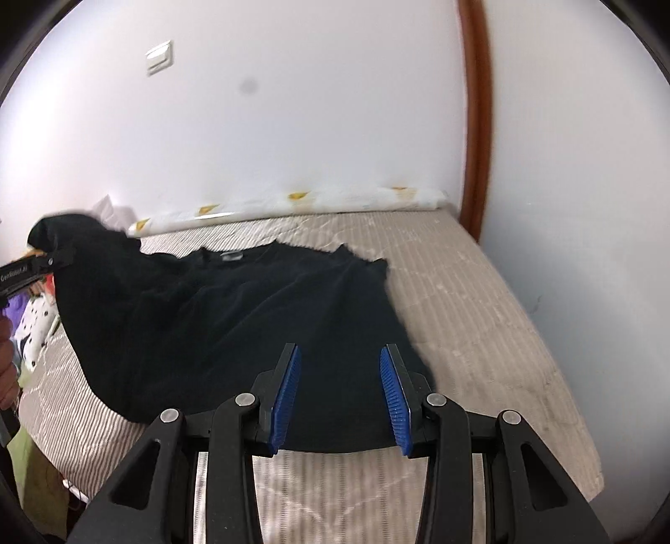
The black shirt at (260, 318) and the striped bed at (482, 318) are 264 mm apart.
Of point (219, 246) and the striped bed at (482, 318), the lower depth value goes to the striped bed at (482, 318).
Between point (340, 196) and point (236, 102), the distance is 355 mm.
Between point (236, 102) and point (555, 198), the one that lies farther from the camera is point (236, 102).
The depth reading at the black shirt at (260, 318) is 273 mm.
